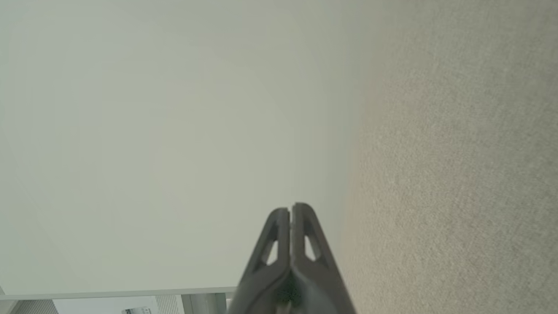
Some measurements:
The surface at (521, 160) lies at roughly 15.4 centimetres from the camera.
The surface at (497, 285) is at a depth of 16.5 centimetres.
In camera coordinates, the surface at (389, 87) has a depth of 30.9 centimetres.
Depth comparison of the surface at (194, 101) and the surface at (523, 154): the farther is the surface at (194, 101).
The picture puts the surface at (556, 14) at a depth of 14.2 centimetres.
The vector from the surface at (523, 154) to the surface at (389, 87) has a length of 16.7 centimetres.
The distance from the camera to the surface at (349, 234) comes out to 42.9 centimetres.
